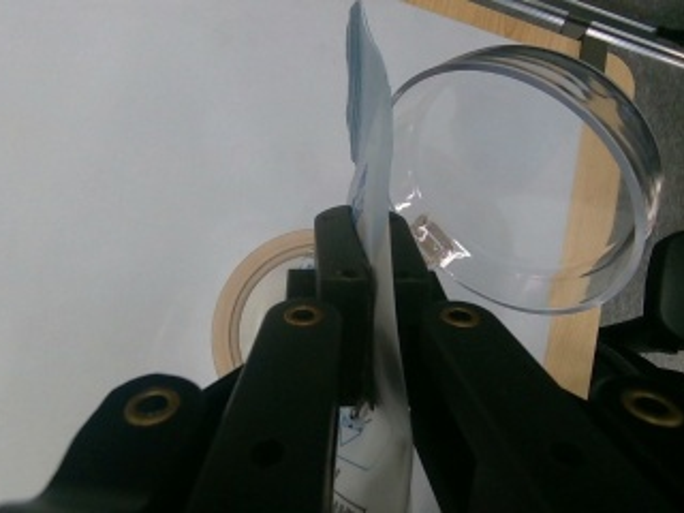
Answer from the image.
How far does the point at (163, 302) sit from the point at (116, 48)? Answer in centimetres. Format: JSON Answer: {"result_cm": 15.8}
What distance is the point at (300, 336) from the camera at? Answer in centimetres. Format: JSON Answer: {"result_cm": 7.3}
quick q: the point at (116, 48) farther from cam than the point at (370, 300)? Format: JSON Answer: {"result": true}
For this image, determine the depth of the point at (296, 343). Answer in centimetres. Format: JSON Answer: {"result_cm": 7.2}
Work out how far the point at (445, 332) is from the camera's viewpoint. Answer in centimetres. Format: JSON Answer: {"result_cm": 7.4}
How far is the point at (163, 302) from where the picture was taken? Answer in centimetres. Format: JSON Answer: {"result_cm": 25.0}
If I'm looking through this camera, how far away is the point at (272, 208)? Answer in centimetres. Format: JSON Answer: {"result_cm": 27.1}
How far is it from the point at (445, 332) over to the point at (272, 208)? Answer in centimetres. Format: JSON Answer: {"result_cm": 20.8}
